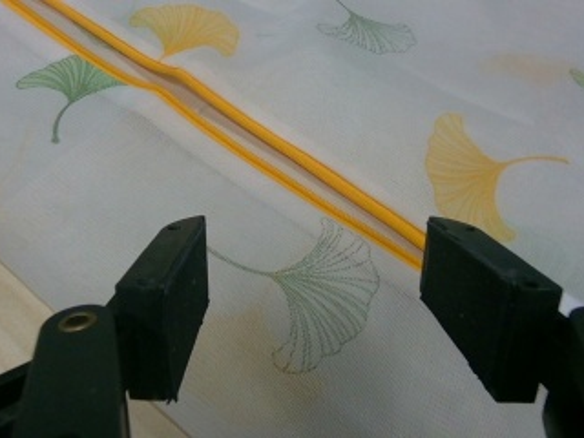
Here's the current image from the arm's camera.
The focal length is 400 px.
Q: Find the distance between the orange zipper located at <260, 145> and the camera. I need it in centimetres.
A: ~16.0 centimetres.
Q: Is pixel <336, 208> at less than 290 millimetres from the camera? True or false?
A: True.
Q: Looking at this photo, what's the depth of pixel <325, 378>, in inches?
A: ~4.7 inches.
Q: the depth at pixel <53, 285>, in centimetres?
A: ~12.7 centimetres.
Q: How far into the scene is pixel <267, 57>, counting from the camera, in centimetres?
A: ~18.3 centimetres.
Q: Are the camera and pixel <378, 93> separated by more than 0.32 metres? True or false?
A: False.
